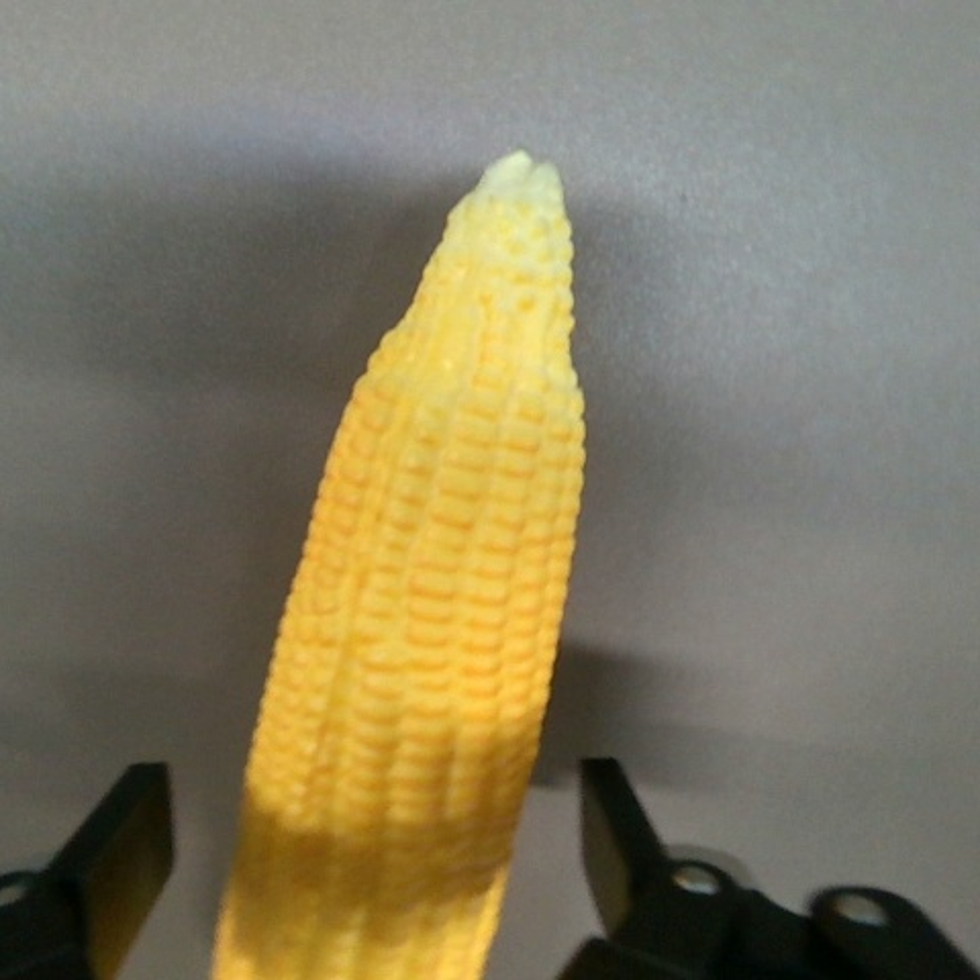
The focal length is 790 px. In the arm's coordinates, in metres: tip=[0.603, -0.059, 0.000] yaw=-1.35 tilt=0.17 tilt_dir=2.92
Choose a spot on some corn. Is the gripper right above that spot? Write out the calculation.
Corn: pixel (395, 740)
Spot straight below the gripper: (377, 780)
Error right in the image ≈ 0.009 m
Error up in the image ≈ 0.035 m
Image right, in the arm's axes = (cos(yaw), sin(yaw)) = (cos(-1.35), sin(-1.35)) = (0.219, -0.976)
Image up, in the arm's axes = (-sin(yaw), cos(yaw)) = (0.976, 0.219)
Move = error right * image right + error up * image up = 0.009 * (0.219, -0.976) + 0.035 * (0.976, 0.219) = (0.036, -0.001) m
Goal = tip + move = (0.603, -0.059) + (0.036, -0.001) = (0.639, -0.060) m
Distance to move = sqrt(0.036^2 + (-0.001)^2) = 0.036 m
Lined up (within 0.02 m)? 0.036 >= 0.02, so no
